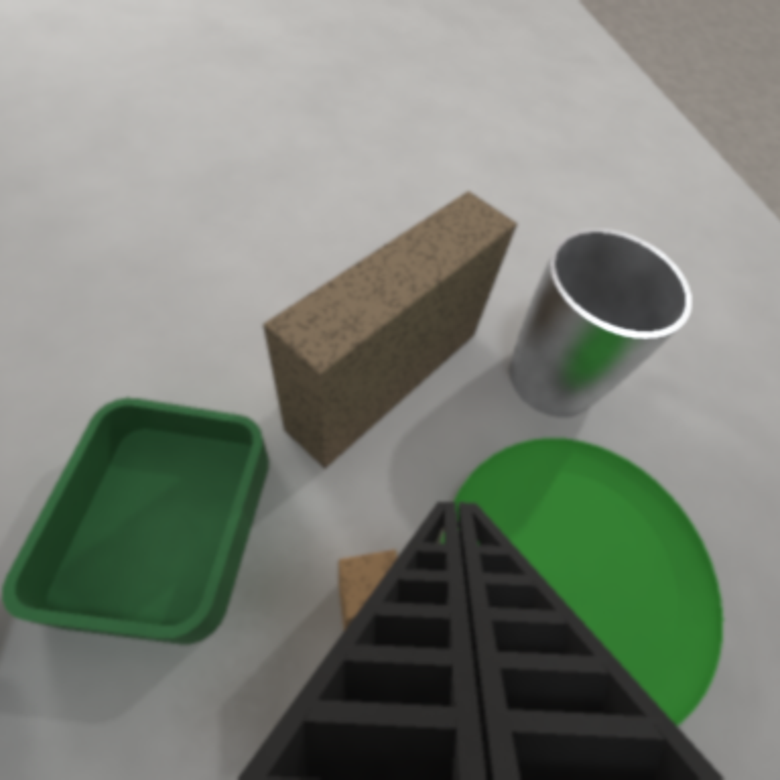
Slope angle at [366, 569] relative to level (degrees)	0
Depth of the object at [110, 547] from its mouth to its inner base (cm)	3
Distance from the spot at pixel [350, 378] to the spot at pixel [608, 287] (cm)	18
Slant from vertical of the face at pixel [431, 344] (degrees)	0
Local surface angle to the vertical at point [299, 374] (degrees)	0
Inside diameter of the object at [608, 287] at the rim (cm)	7
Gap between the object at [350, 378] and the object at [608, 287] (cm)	2
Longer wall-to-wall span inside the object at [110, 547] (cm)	10
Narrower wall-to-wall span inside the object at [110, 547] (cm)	7
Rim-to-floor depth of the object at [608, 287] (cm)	9
